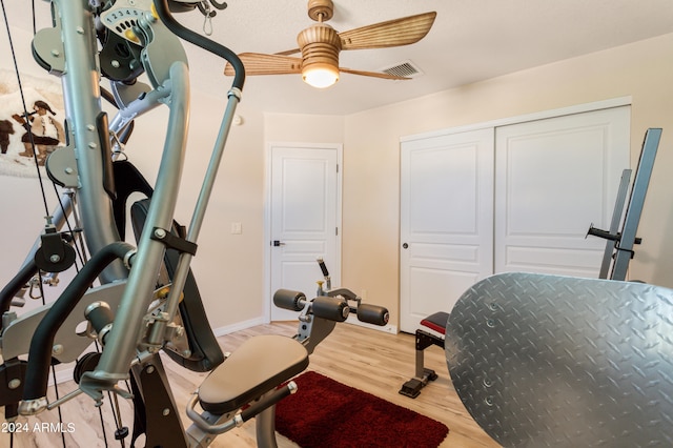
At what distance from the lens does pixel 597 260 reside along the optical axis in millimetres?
2455

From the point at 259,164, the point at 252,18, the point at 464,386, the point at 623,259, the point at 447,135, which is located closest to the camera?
the point at 464,386

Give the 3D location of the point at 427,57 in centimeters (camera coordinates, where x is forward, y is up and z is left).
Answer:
(252, 133, -72)

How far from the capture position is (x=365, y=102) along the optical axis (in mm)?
3475

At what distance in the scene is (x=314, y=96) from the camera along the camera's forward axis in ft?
10.8

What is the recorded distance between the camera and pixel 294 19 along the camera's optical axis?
2057 millimetres

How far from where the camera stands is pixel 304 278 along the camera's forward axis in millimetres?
3773

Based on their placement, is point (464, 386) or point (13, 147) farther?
point (13, 147)

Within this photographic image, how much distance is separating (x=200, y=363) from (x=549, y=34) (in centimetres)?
285

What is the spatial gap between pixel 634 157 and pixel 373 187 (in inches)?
86.3

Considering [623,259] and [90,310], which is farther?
[623,259]

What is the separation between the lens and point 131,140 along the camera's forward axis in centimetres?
267

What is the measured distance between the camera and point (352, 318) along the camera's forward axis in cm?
360

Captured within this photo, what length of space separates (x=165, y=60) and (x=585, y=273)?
3018mm

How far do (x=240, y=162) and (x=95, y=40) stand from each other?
111 inches

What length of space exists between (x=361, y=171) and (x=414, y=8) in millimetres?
1939

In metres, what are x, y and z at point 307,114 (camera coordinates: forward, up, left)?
(3.79, 1.32, 0.35)

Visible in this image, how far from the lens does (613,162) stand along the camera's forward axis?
7.79ft

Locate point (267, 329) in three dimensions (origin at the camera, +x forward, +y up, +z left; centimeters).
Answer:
(348, -116, 76)

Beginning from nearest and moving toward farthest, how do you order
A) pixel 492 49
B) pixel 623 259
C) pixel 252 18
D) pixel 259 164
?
pixel 623 259 → pixel 252 18 → pixel 492 49 → pixel 259 164

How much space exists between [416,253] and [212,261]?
83.8 inches

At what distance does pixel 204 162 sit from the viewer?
3.21m

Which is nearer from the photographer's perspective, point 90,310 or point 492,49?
point 90,310
